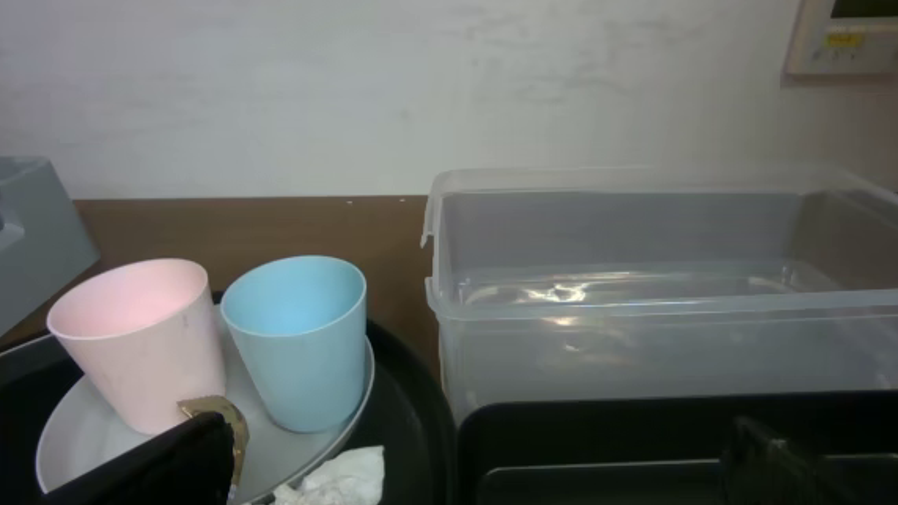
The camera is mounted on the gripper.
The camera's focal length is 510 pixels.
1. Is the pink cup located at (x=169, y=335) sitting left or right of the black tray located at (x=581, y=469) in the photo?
Left
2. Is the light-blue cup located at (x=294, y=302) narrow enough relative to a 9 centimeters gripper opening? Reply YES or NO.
YES
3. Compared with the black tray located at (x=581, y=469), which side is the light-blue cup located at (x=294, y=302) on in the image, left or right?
Left
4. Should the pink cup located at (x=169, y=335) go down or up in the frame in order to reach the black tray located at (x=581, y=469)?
Down
